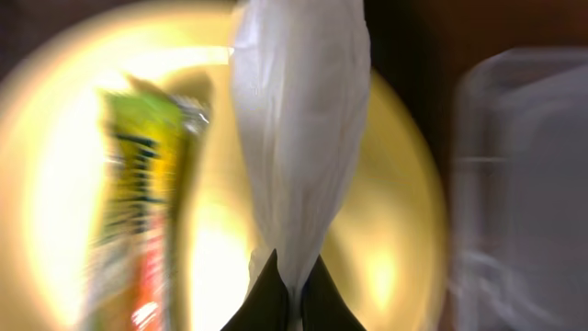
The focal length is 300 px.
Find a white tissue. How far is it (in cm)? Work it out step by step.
Pixel: (300, 55)
Edge pixels: (244, 157), (357, 157)
Size in pixels = 357 - 244 = 113 px
Actual size ≈ 5.1 cm
Distance from the camera = focal length · actual size / size in pixels = 300 · 5.1 / 113 = 13.5 cm
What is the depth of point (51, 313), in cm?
13.6
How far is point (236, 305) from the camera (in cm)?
13.9
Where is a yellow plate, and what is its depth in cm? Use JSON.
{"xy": [150, 39], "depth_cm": 12.7}
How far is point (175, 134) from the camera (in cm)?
13.3
